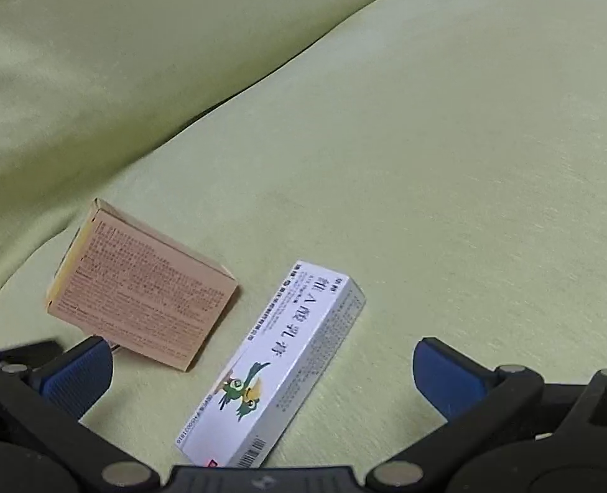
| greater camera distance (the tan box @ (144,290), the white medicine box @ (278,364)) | The tan box |
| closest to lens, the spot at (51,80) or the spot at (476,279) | The spot at (476,279) |
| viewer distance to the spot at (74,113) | 0.481 metres |
